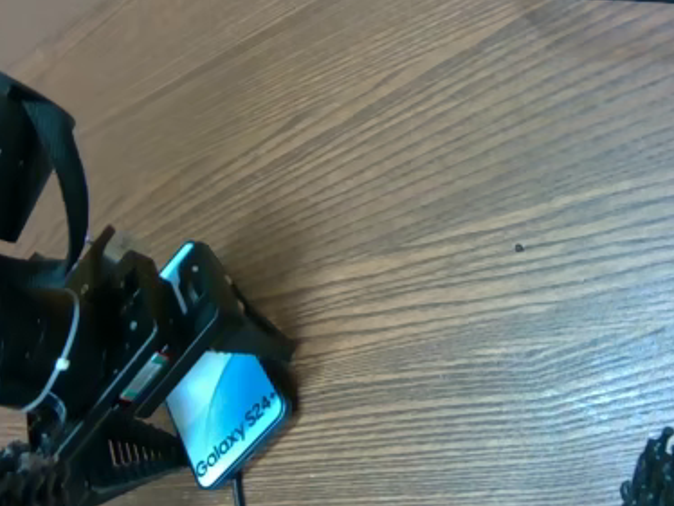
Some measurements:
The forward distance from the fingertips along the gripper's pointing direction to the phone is 21 cm.
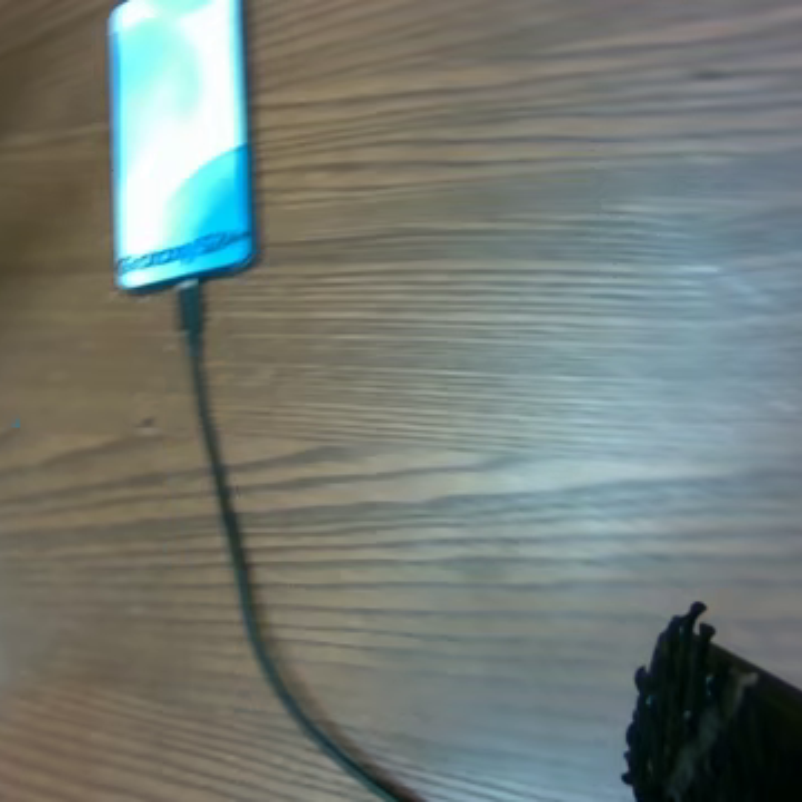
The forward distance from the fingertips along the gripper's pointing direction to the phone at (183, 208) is 28 cm.
